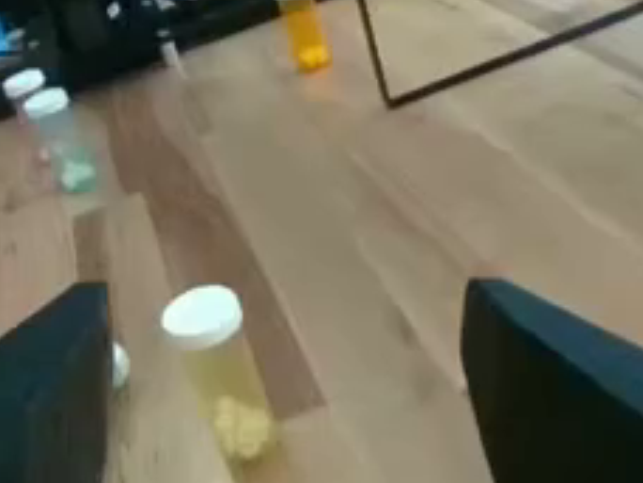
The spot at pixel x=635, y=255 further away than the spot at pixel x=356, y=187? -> no
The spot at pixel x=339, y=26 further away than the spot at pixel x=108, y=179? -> yes
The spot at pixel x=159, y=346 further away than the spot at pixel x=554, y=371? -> yes
